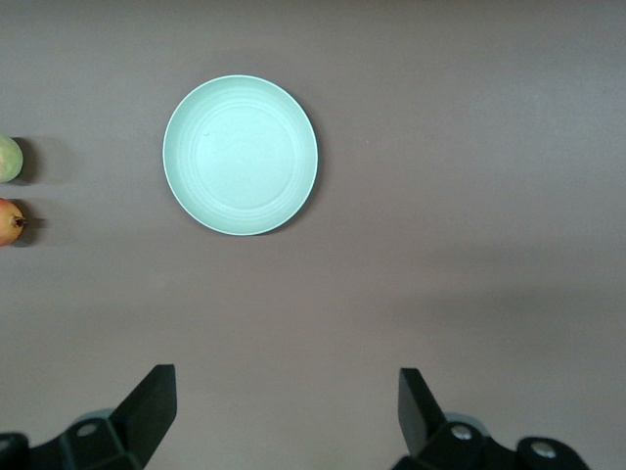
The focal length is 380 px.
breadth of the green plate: 23 cm
